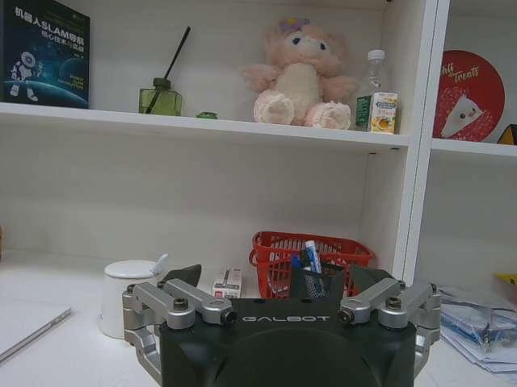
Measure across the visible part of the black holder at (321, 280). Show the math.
True size ~ 8.6 cm
Endpoints: (291, 279), (343, 282)
Apparent size = sqrt((343 - 291)**2 + (282 - 279)**2) = 52 px
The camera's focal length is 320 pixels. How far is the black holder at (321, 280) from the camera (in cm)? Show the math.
Depth = focal length * true size / apparent size = 320 * 8.6 / 52 = 52.9 cm
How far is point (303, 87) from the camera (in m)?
0.64
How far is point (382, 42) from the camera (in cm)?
72.4
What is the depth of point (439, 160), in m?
0.74
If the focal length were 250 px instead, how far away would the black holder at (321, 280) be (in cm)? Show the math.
Depth = focal length * true size / apparent size = 250 * 8.6 / 52 = 41.3 cm
